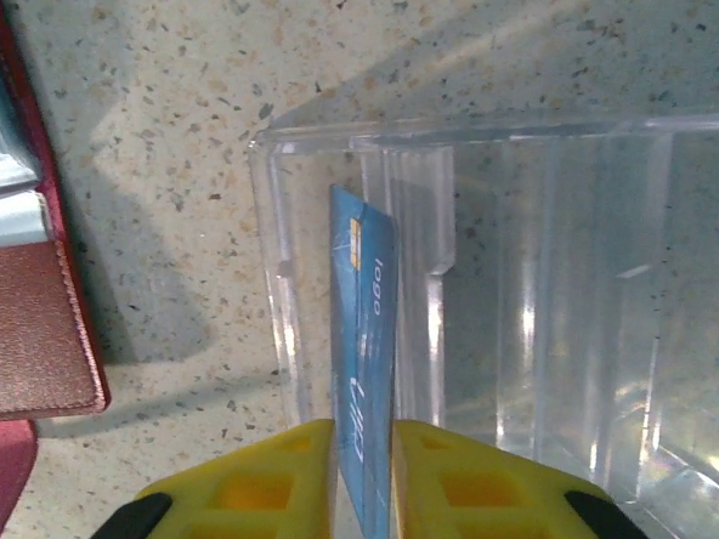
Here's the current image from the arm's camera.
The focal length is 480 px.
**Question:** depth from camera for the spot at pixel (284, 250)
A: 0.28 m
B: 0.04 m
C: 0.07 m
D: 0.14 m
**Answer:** D

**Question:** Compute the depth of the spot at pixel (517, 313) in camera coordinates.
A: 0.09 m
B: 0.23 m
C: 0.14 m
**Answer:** C

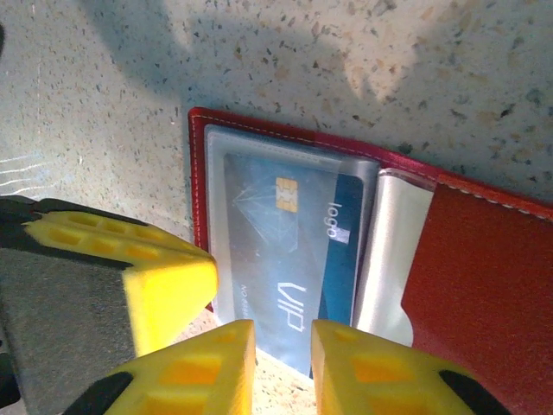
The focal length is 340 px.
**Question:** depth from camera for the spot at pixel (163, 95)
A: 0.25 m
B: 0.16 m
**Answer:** B

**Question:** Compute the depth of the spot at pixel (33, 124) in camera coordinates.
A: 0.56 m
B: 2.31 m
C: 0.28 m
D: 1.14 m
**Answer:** C

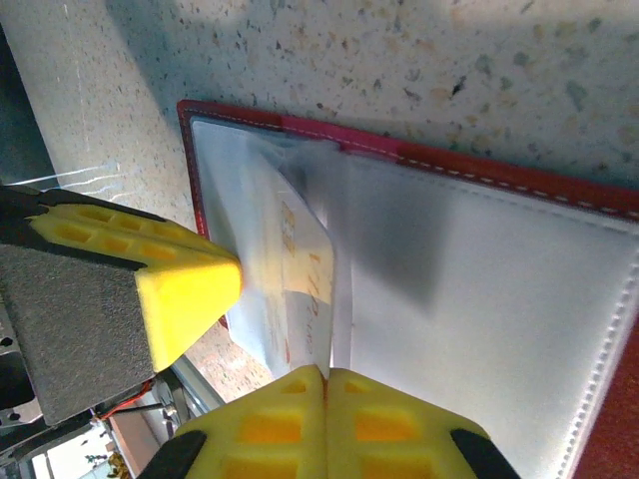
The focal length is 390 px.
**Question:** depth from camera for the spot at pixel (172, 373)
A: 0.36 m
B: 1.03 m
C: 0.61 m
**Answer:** A

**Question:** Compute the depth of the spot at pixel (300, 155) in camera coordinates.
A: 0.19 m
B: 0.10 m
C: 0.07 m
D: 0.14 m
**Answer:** B

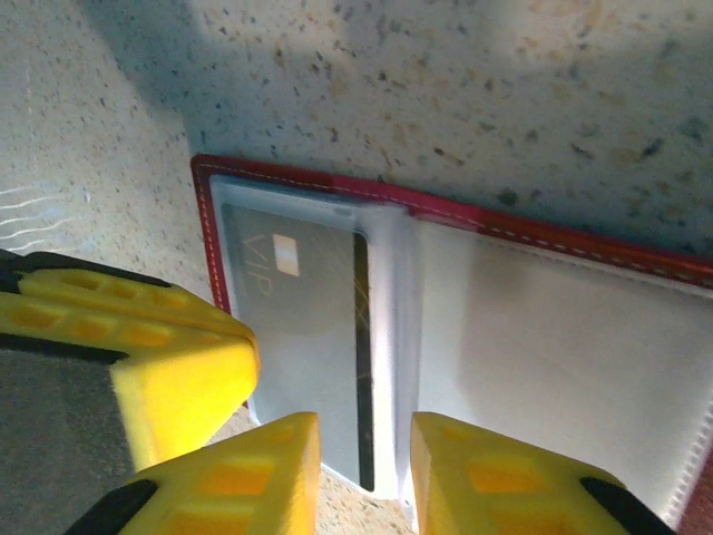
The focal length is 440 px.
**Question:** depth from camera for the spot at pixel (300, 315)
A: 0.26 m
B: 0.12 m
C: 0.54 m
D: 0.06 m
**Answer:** B

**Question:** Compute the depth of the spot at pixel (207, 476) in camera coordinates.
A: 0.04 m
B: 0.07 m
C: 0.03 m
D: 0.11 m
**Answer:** B

